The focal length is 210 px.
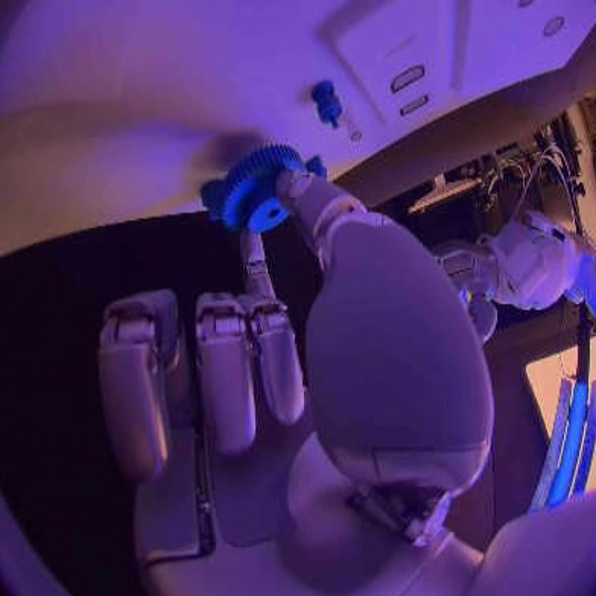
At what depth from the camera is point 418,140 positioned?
199 mm

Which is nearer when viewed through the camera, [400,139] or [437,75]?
[437,75]

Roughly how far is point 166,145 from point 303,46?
8.1cm

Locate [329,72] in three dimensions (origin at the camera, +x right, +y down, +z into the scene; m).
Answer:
(0.015, -0.095, 0.080)

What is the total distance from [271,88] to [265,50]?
22 millimetres

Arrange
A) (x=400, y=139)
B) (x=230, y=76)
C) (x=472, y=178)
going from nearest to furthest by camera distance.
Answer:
1. (x=230, y=76)
2. (x=400, y=139)
3. (x=472, y=178)

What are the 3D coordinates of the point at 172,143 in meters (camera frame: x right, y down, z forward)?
(-0.069, -0.065, 0.086)

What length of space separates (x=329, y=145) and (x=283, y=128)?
0.196 feet

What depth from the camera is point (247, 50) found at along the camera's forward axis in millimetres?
56

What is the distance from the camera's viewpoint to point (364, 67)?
0.244 ft

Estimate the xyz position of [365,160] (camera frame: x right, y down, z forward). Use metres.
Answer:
(0.083, -0.135, 0.220)

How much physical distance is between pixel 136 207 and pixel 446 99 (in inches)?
10.37

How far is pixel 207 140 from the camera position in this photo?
99 millimetres

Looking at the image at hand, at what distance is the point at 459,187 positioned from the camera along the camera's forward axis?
1.01 m

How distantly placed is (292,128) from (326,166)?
0.294ft

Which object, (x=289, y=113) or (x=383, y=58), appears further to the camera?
(x=289, y=113)

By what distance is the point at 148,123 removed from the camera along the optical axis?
0.07 meters

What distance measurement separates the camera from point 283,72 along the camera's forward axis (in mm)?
73

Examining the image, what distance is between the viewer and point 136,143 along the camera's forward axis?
0.236ft

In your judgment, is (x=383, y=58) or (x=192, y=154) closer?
(x=383, y=58)

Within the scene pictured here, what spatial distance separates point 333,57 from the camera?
0.230 ft

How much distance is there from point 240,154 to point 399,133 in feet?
0.53

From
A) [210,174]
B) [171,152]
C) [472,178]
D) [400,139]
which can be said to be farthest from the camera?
[472,178]
